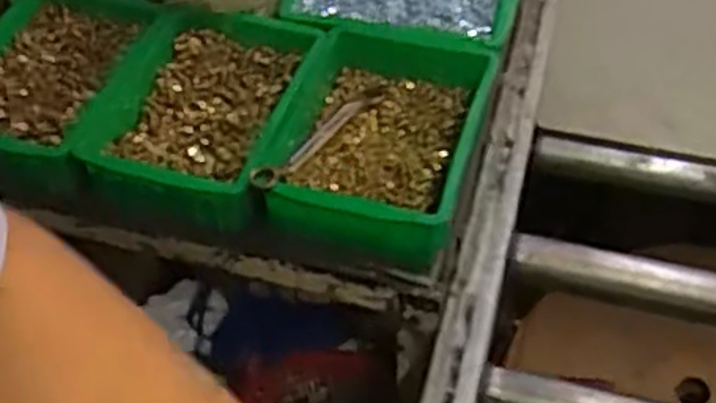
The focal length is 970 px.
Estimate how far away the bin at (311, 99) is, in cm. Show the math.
Endpoints: (403, 33), (343, 255)
Actual span ≈ 22.2 cm
Span in pixels = √((403 - 343)² + (255 - 33)²) = 230 px
Distance from the camera = focal length × actual span / span in pixels = 970 × 22.2 / 230 = 93.6 cm
